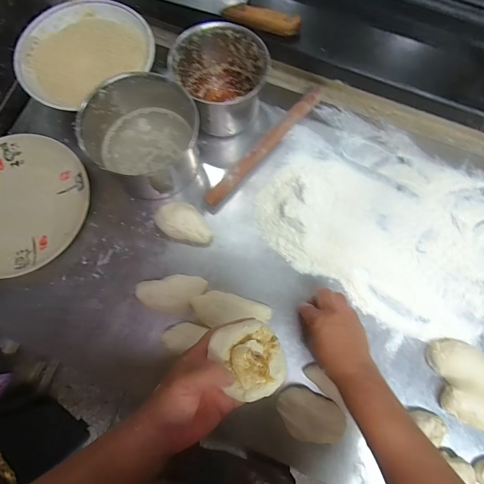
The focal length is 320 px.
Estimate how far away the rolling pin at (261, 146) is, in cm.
55.9
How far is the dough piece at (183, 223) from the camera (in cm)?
52.4
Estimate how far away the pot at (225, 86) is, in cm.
55.1
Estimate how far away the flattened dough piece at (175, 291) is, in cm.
50.0
